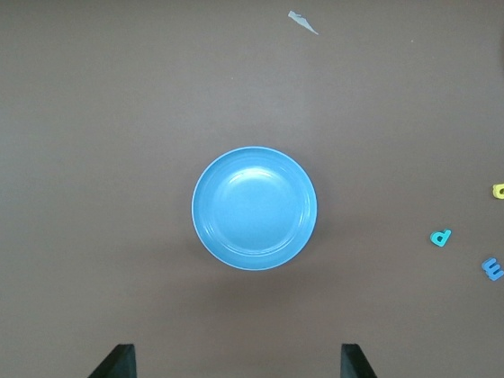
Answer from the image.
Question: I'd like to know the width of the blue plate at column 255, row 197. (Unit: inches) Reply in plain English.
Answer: The real-world width of the blue plate at column 255, row 197 is close to 7.7 in.

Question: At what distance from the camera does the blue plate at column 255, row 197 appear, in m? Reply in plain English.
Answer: From the viewpoint of this photo, the blue plate at column 255, row 197 is 0.565 m away.

